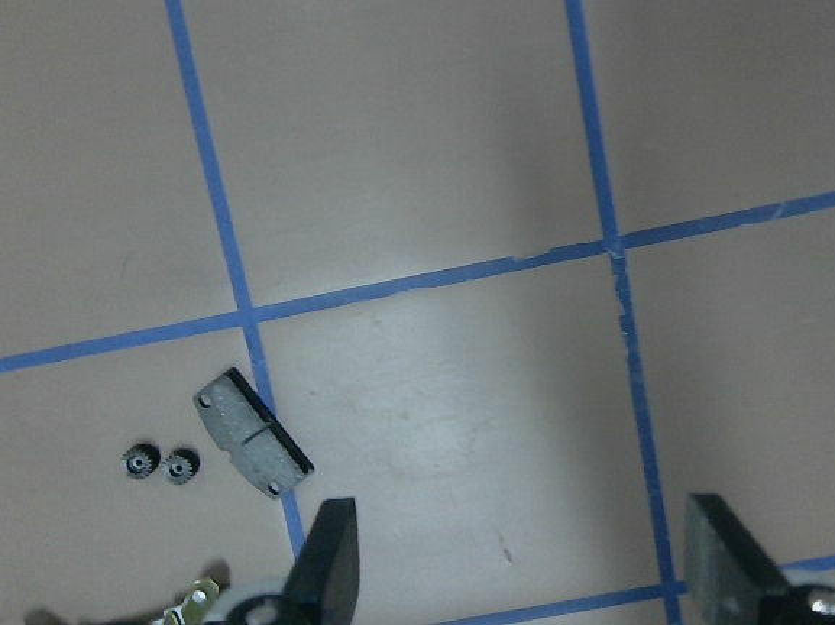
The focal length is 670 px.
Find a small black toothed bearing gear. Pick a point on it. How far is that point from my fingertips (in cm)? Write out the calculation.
Where the fingertips would meet: at (519, 521), depth ≈ 16.0 cm
Small black toothed bearing gear: at (142, 457), depth ≈ 45.0 cm
Forward = object depth - fingertip depth = 45.0 - 16.0 = 29.0 cm
Right of the fingertips ≈ -23.0 cm
Down from the fingertips ≈ 6.2 cm
Distance = √(forward² + right² + down²) = √(29.0² + (-23.0)² + 6.2²) = 37.5 cm
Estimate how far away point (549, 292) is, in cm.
43.5
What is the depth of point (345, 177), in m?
0.43
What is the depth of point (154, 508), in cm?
46.0
